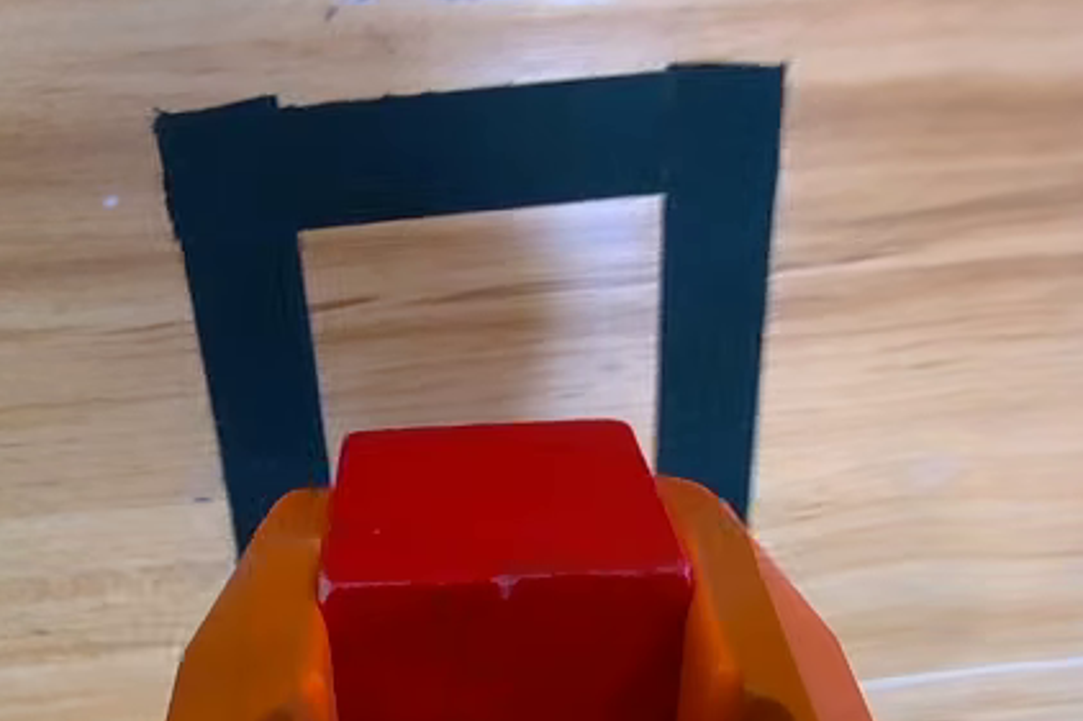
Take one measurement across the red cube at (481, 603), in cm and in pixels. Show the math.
Real size ≈ 3.9 cm
Edge pixels: (322, 609), (691, 596)
Size in the image = √((691 - 322)² + (609 - 596)²) = 369 px
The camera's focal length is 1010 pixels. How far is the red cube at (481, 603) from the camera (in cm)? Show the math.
Depth = focal length · real size / size in the image = 1010 · 3.9 / 369 = 10.7 cm
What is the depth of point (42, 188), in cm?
16.4
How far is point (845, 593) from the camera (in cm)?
21.2
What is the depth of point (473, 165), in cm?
16.8
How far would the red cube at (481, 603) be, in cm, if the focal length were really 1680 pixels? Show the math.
Depth = focal length · real size / size in the image = 1680 · 3.9 / 369 = 17.8 cm
